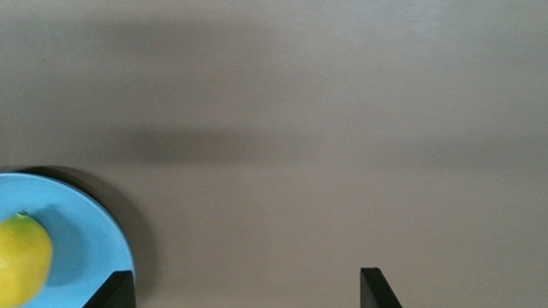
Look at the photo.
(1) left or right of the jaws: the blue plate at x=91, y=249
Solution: left
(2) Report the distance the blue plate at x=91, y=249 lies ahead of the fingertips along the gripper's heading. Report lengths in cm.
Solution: about 21.3 cm
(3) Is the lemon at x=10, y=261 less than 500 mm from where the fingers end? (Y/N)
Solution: Y
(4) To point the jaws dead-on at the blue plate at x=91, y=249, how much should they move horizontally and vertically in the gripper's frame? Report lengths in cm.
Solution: 17.0 cm to the left / 8.1 cm down
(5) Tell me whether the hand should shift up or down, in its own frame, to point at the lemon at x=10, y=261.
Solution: down
